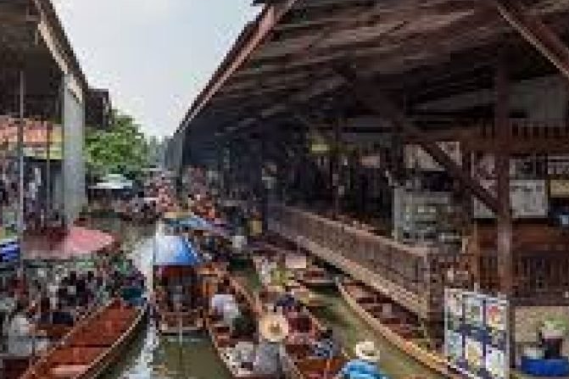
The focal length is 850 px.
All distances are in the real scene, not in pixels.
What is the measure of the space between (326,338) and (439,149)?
4.49 m

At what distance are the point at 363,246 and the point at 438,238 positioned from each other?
2549 millimetres

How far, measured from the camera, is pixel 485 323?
43.4ft

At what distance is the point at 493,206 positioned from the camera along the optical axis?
45.9 feet

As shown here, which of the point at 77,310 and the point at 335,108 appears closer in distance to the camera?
the point at 77,310

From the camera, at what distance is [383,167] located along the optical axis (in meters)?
22.5

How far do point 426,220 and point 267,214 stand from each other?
2037 cm

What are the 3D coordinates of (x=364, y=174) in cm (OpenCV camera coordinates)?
(274, -52, 2939)

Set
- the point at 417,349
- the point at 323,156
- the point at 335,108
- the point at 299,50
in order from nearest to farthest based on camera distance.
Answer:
1. the point at 299,50
2. the point at 417,349
3. the point at 335,108
4. the point at 323,156

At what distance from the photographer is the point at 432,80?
18743 mm

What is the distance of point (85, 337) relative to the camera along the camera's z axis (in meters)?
17.8

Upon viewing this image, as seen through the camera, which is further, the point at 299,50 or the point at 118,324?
the point at 118,324

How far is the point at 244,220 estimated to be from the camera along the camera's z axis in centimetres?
3935

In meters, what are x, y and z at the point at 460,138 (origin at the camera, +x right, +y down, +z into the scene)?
(2.94, -0.85, 14.32)

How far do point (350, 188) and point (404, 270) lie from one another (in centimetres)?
1268

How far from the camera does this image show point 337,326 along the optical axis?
21304 mm

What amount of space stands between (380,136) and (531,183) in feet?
42.3

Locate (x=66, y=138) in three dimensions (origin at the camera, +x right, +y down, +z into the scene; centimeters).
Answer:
(-597, -139, 2327)

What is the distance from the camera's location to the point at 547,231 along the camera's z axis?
15.0 metres

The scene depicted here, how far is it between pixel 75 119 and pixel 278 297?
10.8 meters

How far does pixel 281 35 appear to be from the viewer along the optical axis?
33.4 ft

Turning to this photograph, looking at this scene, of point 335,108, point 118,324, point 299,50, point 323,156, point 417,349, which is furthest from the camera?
point 323,156
